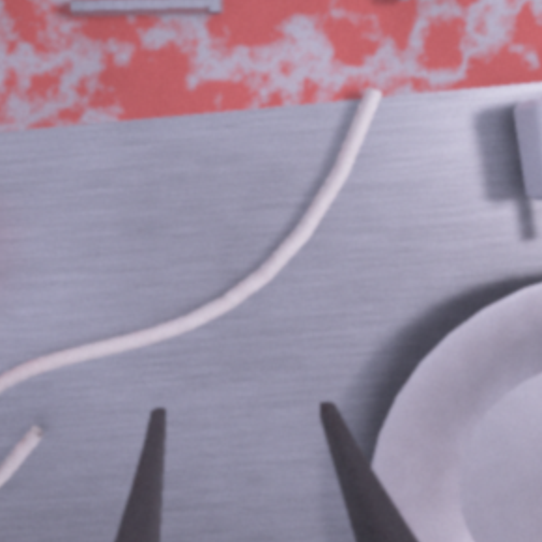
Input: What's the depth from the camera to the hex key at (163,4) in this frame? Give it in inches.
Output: about 8.6 in
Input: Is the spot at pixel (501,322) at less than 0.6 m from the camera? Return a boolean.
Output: true
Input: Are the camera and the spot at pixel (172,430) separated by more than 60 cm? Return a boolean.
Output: false
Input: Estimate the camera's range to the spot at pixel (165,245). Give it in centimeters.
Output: about 24.1 cm
